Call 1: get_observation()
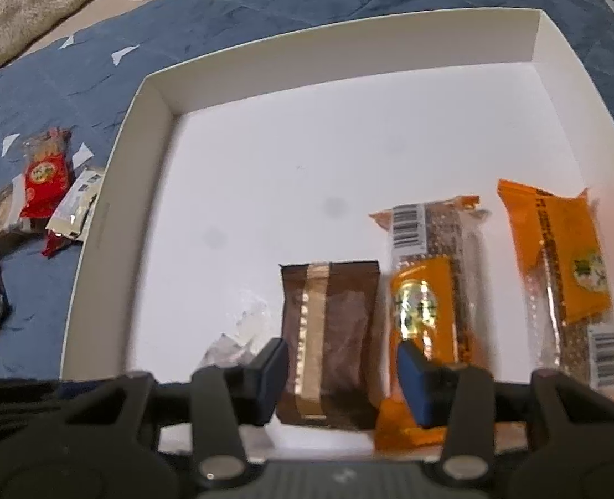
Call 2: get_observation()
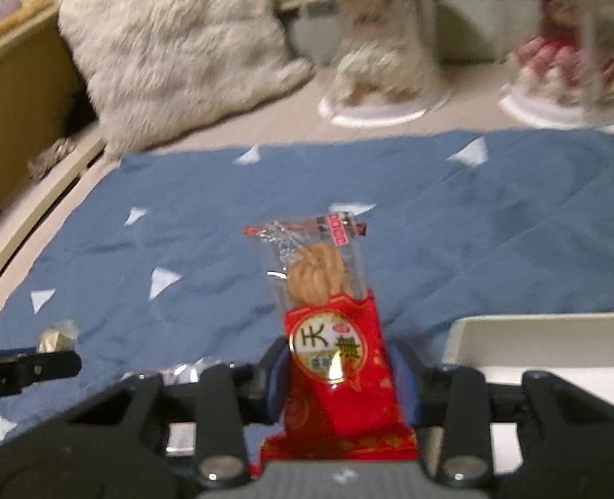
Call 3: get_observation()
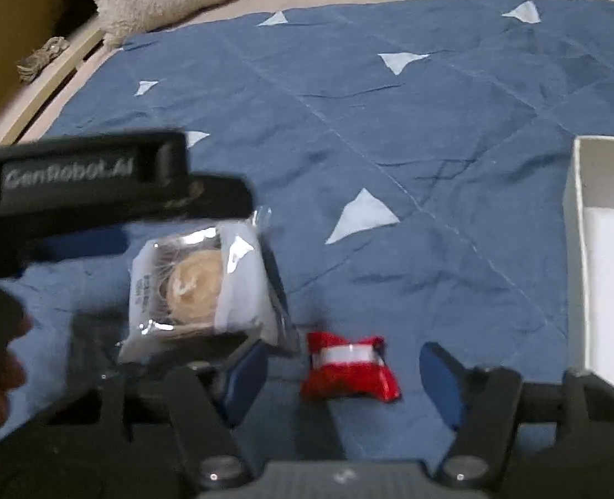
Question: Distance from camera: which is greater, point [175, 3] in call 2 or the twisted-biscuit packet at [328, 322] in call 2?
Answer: Point [175, 3] in call 2

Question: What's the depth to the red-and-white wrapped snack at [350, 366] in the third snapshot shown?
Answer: 7.0 in

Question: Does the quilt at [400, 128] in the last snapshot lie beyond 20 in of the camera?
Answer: No

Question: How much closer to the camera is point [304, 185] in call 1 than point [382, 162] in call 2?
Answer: 5.7 in

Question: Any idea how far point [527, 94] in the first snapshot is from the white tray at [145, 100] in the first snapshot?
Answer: 11.5 in

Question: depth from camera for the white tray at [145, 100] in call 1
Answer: 11.9 in

